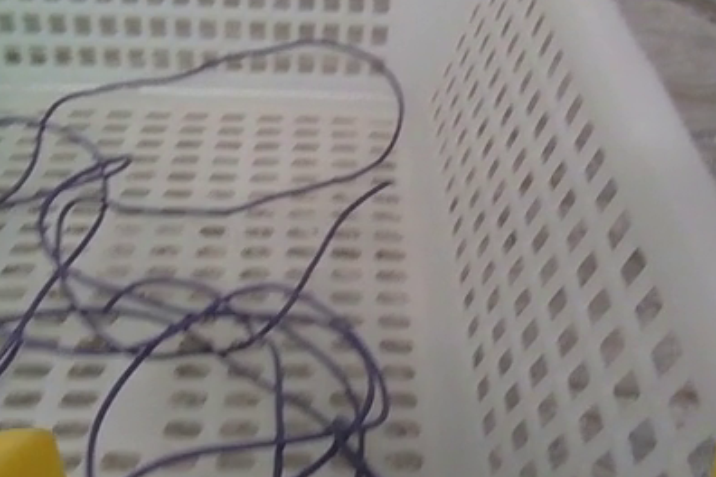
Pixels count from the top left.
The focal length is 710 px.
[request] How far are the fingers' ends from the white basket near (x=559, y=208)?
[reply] about 9.8 cm
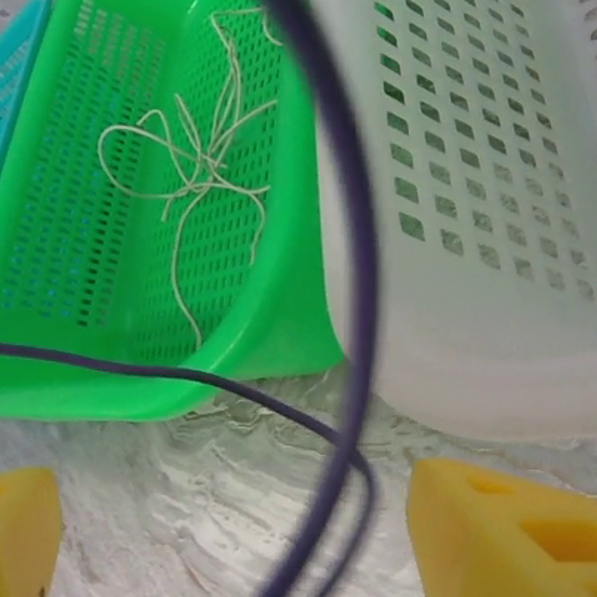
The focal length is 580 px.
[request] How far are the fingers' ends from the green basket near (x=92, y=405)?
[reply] about 12.4 cm
